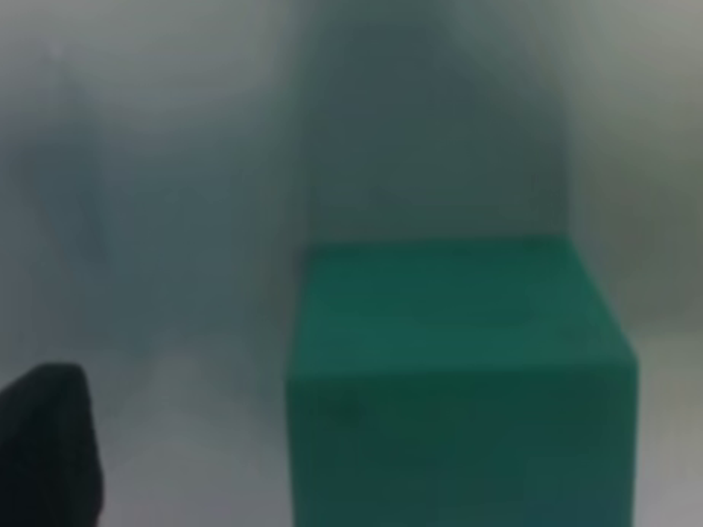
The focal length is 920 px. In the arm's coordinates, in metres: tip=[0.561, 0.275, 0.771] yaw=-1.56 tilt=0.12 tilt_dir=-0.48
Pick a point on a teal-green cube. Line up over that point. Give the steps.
Teal-green cube: at (461, 375)
Spot straight below the gripper: (459, 392)
Gap right in the picture ≈ -0.001 m
Gap up in the picture ≈ 0.013 m
Picture right, in the arm's axes = (cos(yaw), sin(yaw)) = (cos(-1.56), sin(-1.56)) = (0.011, -1.000)
Picture up, in the arm's axes = (-sin(yaw), cos(yaw)) = (1.000, 0.011)
Move = gap right * picture right + gap up * picture up = -0.001 * (0.011, -1.000) + 0.013 * (1.000, 0.011) = (0.013, 0.001) m
New position = tip + move = (0.561, 0.275) + (0.013, 0.001) = (0.574, 0.276) m
Distance to move = sqrt(0.013^2 + 0.001^2) = 0.013 m
Lined up before moving (within 0.02 m)? 0.013 < 0.02, so yes
